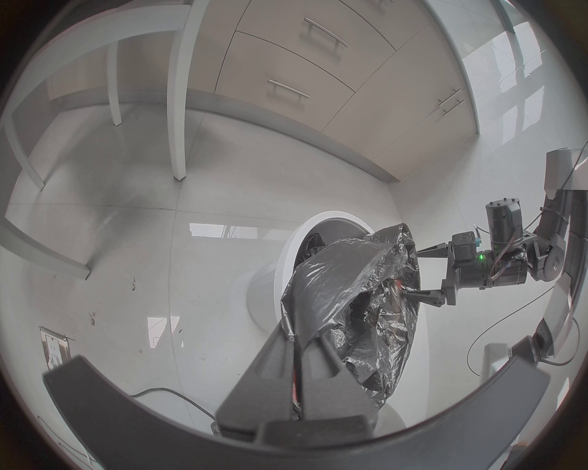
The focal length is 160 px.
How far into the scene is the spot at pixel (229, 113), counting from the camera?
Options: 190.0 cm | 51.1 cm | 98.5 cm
51.1 cm

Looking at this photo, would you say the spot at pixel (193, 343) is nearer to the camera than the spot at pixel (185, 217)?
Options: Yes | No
Yes

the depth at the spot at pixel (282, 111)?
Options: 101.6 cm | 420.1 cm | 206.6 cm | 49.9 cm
49.9 cm

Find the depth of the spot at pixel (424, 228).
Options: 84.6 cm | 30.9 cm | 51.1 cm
84.6 cm

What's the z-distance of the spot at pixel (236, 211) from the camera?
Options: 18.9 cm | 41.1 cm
41.1 cm

